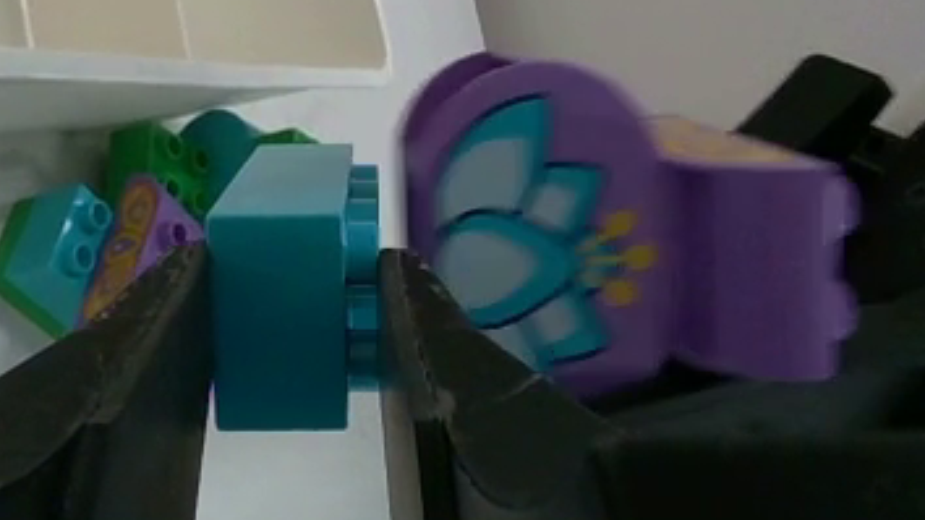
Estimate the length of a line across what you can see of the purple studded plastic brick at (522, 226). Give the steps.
True span ≈ 4.0 cm
Opposite edges: (409, 232), (665, 219)
Apparent span = √((665 - 409)² + (232 - 219)²) = 256 px
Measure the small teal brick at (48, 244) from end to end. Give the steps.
True span ≈ 4.2 cm
Opposite edges: (24, 315), (68, 187)
Apparent span = √((68 - 24)² + (315 - 187)²) = 135 px
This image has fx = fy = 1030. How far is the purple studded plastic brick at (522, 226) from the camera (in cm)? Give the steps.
Depth = focal length · true span / apparent span = 1030 · 4.0 / 256 = 16.1 cm
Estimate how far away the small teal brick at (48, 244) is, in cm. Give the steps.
Depth = focal length · true span / apparent span = 1030 · 4.2 / 135 = 32.0 cm
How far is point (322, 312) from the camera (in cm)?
13.8
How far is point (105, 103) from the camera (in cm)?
28.4
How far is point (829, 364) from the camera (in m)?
0.154
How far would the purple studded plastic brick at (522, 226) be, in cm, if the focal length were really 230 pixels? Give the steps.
Depth = focal length · true span / apparent span = 230 · 4.0 / 256 = 3.6 cm
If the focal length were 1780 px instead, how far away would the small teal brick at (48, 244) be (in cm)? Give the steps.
Depth = focal length · true span / apparent span = 1780 · 4.2 / 135 = 55.4 cm
